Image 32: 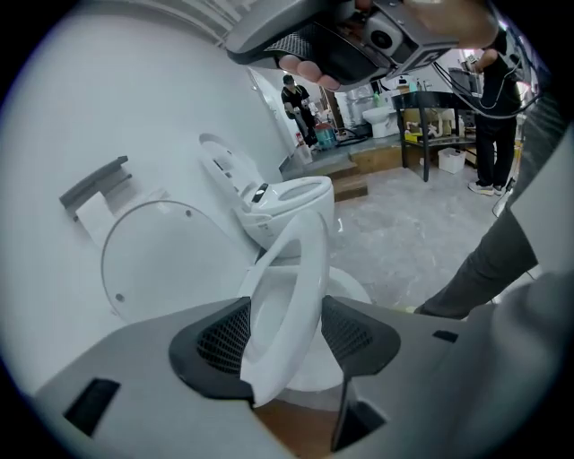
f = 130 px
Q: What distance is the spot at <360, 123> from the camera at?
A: 1753 millimetres.
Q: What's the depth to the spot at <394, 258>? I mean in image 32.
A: 668 millimetres.
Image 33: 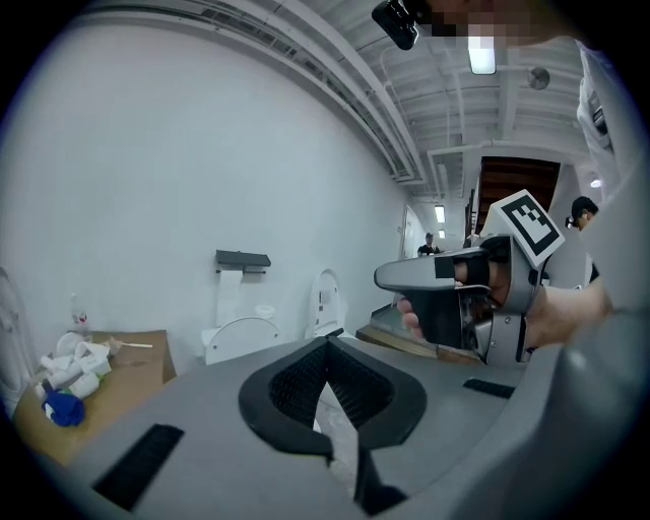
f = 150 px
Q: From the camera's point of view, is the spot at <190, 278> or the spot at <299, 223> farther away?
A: The spot at <299, 223>.
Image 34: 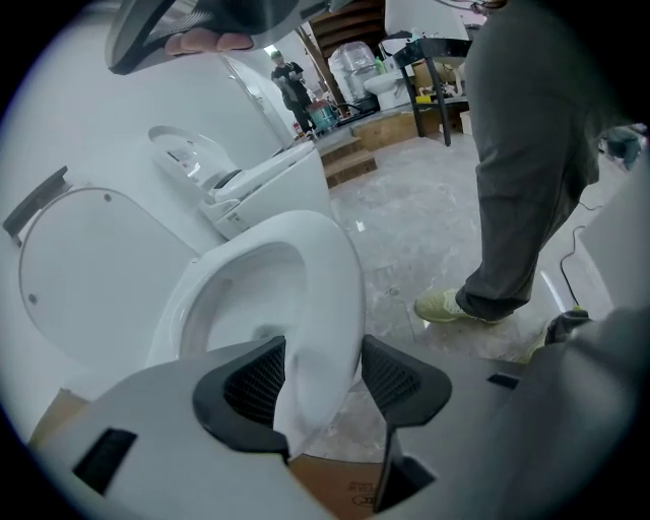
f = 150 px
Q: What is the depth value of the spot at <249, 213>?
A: 622 millimetres.
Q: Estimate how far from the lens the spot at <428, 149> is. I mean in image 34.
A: 943 millimetres.
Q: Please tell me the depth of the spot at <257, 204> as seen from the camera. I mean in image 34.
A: 605 millimetres.
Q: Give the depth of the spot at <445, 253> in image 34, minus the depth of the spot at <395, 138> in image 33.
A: -931 millimetres.
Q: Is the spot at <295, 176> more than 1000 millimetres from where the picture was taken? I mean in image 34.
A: No.
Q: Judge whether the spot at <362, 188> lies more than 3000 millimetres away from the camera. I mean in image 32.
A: No.
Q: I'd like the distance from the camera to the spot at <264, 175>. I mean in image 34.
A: 550 millimetres.
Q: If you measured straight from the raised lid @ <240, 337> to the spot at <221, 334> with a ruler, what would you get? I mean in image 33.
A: 86 millimetres.
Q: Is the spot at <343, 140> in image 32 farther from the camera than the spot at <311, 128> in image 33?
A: Yes.
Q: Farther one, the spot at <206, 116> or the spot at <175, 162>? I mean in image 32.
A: The spot at <206, 116>.
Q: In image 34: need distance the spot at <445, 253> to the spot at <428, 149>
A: 1071 millimetres.
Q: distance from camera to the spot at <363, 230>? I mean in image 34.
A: 731 millimetres.
